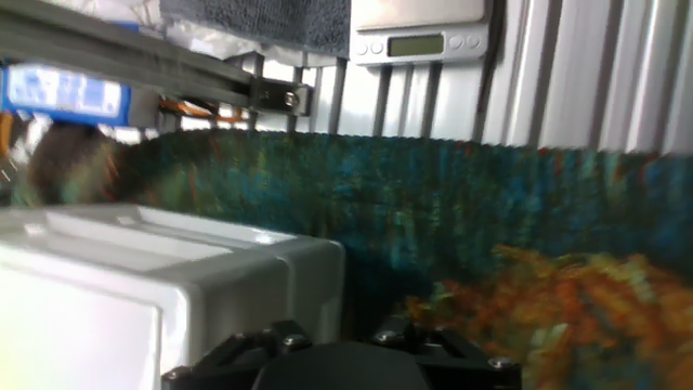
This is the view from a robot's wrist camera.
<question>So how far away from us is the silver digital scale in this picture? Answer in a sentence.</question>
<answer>Its depth is about 377 millimetres.</answer>
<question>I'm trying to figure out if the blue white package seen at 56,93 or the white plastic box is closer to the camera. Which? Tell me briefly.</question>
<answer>the white plastic box</answer>
